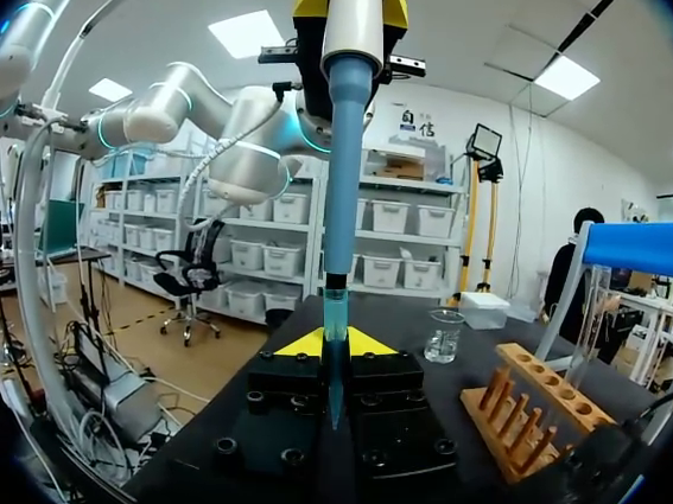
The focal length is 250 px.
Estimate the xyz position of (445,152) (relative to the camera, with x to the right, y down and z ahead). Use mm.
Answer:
(1103, -993, 2209)

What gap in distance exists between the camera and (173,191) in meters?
2.091

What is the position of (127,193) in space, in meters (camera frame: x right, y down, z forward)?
(-2.652, -0.692, 2.286)

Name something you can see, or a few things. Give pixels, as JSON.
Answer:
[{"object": "beaker", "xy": [445, 336]}]

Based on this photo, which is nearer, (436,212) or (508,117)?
(436,212)

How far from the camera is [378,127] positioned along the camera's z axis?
2.283m

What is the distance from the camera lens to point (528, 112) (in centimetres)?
201.9

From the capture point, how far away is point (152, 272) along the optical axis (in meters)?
2.224

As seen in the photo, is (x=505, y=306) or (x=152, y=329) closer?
(x=505, y=306)

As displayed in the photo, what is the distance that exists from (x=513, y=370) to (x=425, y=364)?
6.62 inches

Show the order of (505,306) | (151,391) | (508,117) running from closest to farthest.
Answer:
1. (505,306)
2. (151,391)
3. (508,117)

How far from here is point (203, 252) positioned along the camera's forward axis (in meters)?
1.766

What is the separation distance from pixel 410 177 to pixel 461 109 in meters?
1.195

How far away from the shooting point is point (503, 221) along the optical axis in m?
2.163

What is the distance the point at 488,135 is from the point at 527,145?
4.193ft

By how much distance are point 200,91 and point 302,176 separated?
1.534m

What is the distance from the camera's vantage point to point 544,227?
6.926 feet

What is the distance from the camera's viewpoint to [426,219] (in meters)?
1.806
